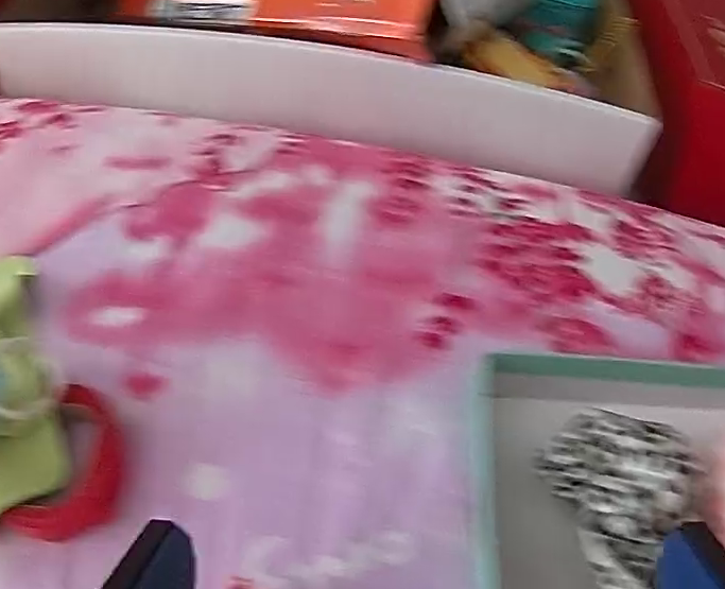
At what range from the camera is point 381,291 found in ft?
0.92

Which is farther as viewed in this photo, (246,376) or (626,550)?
(246,376)

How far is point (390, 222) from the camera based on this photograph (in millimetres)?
306

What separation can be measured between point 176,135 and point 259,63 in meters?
0.06

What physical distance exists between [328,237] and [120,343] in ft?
0.34

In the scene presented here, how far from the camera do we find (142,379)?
24.3 centimetres

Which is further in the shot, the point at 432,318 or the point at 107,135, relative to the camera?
the point at 107,135

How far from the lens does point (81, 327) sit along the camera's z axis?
0.25 metres

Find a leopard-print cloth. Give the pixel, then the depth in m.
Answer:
(623, 489), 0.172 m

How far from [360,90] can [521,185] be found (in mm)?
100

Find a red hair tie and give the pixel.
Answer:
[96, 479]

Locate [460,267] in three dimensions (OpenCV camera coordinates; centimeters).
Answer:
(4.4, -1.2, 29.4)

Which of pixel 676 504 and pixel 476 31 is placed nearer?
pixel 676 504

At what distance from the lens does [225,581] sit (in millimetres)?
202

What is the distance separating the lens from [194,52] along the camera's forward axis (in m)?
0.34

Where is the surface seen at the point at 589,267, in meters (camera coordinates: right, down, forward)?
(0.109, -0.014, 0.302)

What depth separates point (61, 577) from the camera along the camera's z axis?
192 mm

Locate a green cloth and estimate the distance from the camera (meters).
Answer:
[1, 430], 0.200 meters

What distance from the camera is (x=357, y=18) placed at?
12.66 inches

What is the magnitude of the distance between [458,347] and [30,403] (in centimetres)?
16.9
